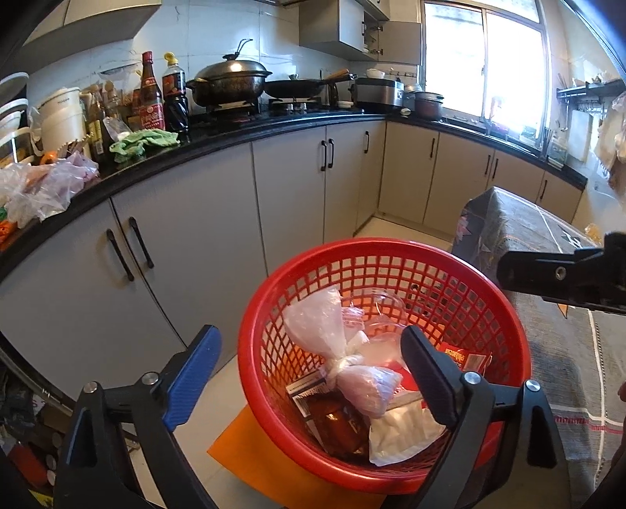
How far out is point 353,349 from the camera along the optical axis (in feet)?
0.522

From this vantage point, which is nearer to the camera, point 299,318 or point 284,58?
point 299,318

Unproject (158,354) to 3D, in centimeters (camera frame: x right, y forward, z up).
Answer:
(-42.8, 53.7, -26.3)

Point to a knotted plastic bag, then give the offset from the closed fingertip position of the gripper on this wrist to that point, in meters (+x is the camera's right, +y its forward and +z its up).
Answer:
(337, 345), offset (0.018, 0.025, -0.023)

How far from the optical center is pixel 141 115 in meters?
0.436

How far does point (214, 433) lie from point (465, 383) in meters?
0.872

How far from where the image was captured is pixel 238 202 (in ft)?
2.062

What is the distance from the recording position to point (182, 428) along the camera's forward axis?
0.608 meters

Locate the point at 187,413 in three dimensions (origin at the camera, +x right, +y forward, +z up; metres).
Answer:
(-0.044, 0.065, -0.054)

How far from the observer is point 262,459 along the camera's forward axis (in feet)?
0.666

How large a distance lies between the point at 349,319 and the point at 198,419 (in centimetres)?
83.2

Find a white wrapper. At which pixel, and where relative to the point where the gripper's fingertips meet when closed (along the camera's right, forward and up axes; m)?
(403, 435), offset (0.065, -0.003, -0.088)

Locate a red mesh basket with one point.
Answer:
(376,245)

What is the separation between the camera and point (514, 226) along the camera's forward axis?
270 mm

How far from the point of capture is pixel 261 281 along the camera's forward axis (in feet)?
2.808

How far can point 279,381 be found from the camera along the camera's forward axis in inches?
6.82

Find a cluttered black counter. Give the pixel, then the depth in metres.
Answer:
(219, 145), 0.500 metres

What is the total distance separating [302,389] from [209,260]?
519mm

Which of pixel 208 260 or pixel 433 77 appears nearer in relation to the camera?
pixel 208 260

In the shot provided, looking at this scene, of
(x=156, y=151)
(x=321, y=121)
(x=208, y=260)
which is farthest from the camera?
(x=321, y=121)

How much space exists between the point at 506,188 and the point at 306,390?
1.591m
